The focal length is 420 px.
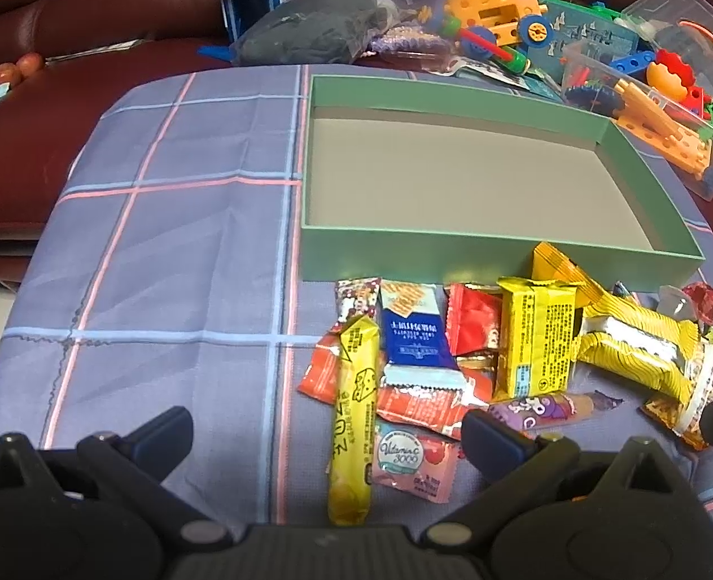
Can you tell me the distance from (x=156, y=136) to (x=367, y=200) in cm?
26.2

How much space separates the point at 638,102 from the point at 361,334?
0.713m

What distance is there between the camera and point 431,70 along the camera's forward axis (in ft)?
2.202

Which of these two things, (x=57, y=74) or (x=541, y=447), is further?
(x=57, y=74)

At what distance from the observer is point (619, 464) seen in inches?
3.00

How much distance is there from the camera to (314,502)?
0.222 m

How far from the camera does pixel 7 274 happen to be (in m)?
0.680

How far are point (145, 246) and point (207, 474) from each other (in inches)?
7.96

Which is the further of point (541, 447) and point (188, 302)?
point (188, 302)

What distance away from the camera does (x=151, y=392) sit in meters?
0.251

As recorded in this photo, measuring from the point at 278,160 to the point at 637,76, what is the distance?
0.750 m

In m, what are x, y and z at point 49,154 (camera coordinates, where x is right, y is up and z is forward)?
(-0.497, 0.232, 0.526)

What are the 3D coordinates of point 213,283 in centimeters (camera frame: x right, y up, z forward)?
(-10.9, 0.6, 30.7)

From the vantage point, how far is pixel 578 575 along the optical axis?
0.145 ft

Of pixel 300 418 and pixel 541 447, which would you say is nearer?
pixel 541 447

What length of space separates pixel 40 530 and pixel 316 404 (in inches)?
8.65

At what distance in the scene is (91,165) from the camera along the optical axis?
0.392 m

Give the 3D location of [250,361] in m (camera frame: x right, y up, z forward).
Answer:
(-0.071, -0.048, 0.273)

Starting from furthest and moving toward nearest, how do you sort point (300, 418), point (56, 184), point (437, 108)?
point (56, 184), point (437, 108), point (300, 418)

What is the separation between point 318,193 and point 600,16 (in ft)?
3.007

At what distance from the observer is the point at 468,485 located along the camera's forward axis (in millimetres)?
233

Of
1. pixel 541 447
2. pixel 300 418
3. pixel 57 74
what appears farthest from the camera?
pixel 57 74

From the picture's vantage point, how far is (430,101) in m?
0.439
